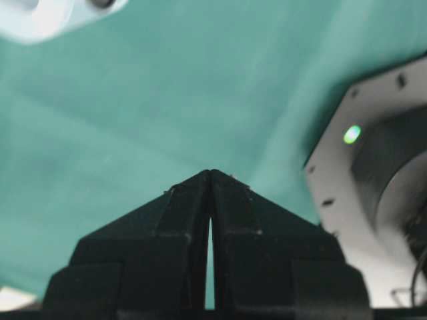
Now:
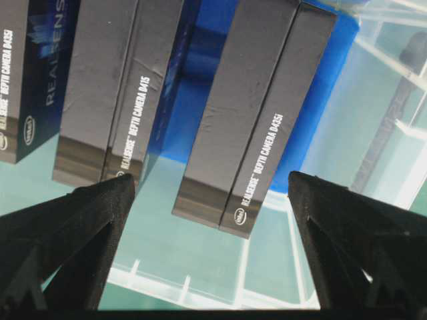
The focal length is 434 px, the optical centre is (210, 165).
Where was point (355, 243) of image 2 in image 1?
on the gripper
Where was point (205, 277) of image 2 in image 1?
out of view
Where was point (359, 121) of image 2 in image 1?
out of view
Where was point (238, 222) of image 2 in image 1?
out of view
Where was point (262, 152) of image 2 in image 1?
out of view
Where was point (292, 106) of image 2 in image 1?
out of view
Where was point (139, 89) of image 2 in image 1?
out of view
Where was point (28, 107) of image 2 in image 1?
out of view
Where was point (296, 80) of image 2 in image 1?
out of view
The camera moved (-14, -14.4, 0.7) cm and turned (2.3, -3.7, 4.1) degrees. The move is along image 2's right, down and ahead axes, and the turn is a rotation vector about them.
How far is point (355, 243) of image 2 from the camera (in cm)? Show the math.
In image 1: it moves with the camera, so can't triangulate
Estimated depth ≈ 10.4 cm
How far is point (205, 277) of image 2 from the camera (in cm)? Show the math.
In image 1: out of view, so can't triangulate
Estimated depth ≈ 26.1 cm
